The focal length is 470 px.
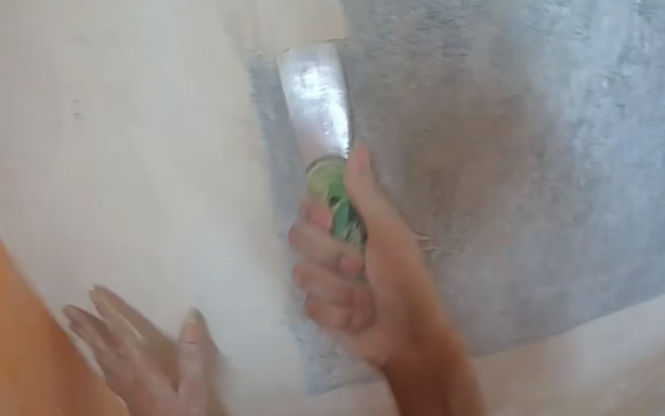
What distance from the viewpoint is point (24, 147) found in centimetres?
28.3

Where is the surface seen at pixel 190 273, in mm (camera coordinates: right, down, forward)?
(-127, 59, 409)

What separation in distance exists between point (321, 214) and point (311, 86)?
3.36 inches

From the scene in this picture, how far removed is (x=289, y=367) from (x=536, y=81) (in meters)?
0.397

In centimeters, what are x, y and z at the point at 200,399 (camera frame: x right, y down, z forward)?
(-11.1, 16.7, 37.5)

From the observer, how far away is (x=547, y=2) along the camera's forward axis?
30.9 centimetres

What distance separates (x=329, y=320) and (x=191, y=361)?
0.554ft

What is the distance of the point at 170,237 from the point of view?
0.376 meters

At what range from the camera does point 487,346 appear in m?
0.598

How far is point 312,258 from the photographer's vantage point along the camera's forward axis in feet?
0.923

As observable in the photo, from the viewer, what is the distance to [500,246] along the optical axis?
1.507 feet

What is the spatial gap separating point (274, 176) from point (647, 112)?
37.6 centimetres

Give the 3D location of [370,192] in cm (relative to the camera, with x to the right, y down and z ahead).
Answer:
(2.3, -0.9, 28.3)

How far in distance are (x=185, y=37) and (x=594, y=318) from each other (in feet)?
2.119

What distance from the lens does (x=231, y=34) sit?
282 mm

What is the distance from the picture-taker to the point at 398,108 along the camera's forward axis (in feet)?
1.132

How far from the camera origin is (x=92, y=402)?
41.1 centimetres

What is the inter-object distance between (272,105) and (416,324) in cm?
17.1
